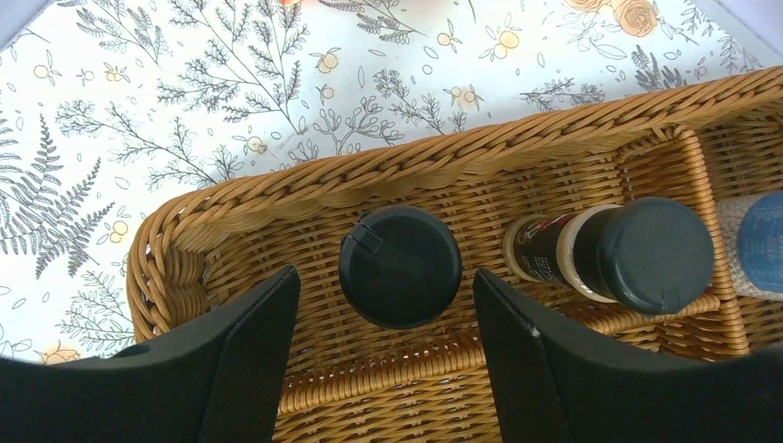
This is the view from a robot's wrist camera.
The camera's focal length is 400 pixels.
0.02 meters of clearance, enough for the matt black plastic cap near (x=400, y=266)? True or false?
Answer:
False.
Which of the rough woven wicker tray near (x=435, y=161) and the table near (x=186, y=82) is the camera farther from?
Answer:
The table.
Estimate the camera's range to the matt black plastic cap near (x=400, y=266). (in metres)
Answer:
0.130 meters.
